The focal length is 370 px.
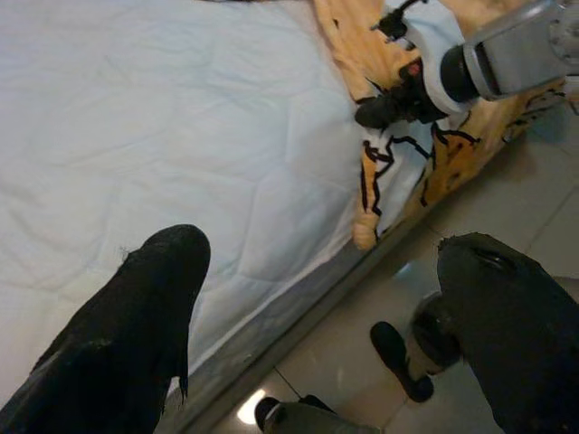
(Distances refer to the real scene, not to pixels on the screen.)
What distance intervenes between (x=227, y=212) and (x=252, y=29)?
0.236 m

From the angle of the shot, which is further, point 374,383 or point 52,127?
point 374,383

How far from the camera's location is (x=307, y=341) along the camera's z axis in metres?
0.854

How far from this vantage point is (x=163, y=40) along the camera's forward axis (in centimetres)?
41.6

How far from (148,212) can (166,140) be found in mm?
77

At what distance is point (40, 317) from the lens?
279 mm

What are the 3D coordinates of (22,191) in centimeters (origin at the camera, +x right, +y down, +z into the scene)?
(-23.7, -2.7, 31.9)

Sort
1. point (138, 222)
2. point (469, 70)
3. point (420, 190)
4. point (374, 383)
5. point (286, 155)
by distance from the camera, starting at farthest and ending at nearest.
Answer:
point (374, 383) > point (420, 190) > point (286, 155) > point (138, 222) > point (469, 70)

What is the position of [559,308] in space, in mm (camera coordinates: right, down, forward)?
(47, 15, 66)

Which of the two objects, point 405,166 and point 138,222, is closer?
point 138,222

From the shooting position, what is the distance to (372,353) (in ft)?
2.774

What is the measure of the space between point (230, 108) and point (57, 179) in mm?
173

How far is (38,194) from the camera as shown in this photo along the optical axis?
0.318m

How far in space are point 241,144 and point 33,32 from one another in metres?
0.283

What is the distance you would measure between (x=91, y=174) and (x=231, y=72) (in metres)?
0.179

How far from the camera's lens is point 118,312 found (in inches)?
2.47

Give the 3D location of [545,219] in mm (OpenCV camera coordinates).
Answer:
(682, -9, 1002)

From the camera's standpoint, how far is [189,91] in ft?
1.263

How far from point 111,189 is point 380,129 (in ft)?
0.886

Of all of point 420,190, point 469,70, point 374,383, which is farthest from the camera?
point 374,383

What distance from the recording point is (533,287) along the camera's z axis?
0.070 meters

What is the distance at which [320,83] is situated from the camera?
0.405 meters
